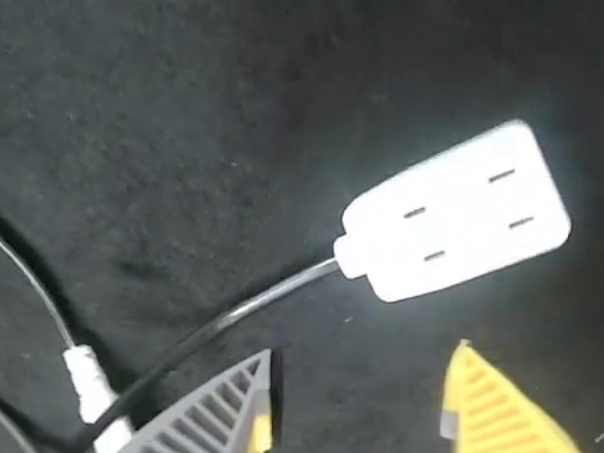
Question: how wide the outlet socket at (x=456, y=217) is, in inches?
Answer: 1.2 inches

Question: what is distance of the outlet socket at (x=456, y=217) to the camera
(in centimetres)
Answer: 14.3 centimetres

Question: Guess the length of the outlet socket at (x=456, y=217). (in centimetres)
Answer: 5.6 centimetres

